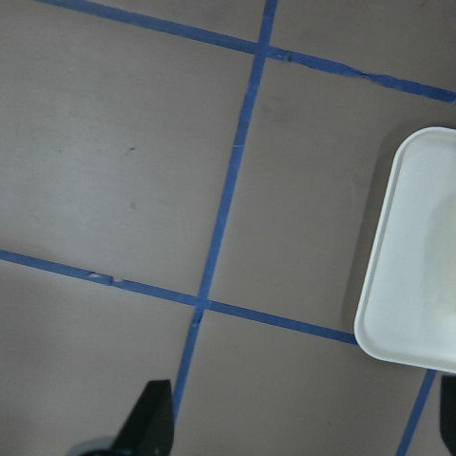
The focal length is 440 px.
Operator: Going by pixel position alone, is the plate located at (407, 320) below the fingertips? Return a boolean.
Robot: false
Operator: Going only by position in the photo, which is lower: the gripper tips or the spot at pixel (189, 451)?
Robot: the spot at pixel (189, 451)
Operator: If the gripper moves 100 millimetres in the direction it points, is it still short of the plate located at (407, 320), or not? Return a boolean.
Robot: true
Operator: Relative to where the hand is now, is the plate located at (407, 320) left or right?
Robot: right
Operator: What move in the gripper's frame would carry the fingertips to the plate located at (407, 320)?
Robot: right 118 millimetres, down 60 millimetres, forward 259 millimetres
